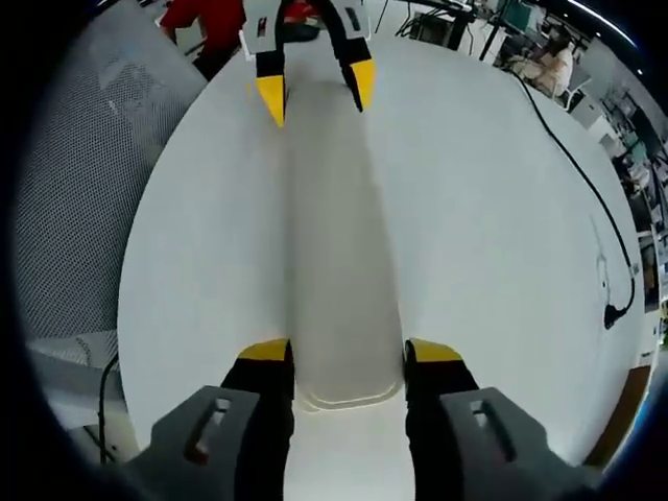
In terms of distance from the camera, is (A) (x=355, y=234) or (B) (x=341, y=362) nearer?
(B) (x=341, y=362)

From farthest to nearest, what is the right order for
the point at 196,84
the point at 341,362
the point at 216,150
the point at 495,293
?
the point at 196,84 → the point at 216,150 → the point at 495,293 → the point at 341,362

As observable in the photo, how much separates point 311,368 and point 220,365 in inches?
2.82

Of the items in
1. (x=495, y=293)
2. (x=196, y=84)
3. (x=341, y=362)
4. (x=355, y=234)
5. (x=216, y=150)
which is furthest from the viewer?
(x=196, y=84)

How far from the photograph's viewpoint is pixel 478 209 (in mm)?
157

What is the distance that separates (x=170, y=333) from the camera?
0.379 ft

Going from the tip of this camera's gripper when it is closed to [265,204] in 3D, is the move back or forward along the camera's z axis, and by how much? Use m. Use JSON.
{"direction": "forward", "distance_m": 0.022}

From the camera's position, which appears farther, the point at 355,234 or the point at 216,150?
the point at 216,150

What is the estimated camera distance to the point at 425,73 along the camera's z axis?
0.23m

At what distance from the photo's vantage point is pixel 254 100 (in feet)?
0.63

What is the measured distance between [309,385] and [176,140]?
0.27 m

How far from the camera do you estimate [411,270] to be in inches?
5.47

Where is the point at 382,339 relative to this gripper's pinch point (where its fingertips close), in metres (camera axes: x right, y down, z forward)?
(0.006, -0.009, -0.030)

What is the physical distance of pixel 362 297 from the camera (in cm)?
10.4

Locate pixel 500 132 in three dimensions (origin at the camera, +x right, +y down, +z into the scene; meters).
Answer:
(0.191, -0.138, 0.197)

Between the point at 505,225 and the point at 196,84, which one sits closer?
the point at 505,225

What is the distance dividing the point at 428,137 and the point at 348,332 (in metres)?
0.18

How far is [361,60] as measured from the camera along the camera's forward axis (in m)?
0.14

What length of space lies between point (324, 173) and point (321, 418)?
152mm

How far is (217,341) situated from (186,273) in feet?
0.18

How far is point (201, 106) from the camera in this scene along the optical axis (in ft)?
0.64

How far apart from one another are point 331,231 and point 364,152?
5.9 cm

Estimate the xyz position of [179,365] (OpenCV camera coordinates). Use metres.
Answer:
(-0.122, 0.089, 0.108)

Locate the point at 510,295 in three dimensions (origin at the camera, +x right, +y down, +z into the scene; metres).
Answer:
(0.130, 0.041, 0.135)

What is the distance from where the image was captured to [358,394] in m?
0.09

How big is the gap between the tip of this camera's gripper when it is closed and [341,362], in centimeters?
3.6

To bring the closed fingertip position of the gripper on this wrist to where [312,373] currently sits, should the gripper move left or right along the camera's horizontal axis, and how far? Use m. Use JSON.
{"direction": "left", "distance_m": 0.027}
